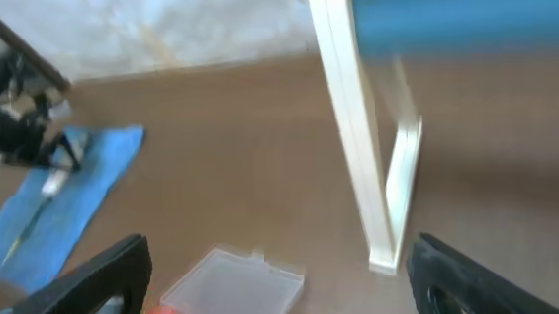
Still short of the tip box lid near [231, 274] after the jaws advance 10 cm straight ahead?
Yep
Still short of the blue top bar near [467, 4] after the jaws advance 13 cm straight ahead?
Nope
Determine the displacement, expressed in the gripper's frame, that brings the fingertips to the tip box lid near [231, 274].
0.057 m left / 0.236 m down / 0.175 m forward
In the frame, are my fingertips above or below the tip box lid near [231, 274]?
Above
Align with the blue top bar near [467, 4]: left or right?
Right
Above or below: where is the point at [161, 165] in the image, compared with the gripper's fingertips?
Above
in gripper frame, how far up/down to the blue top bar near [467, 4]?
0.059 m up
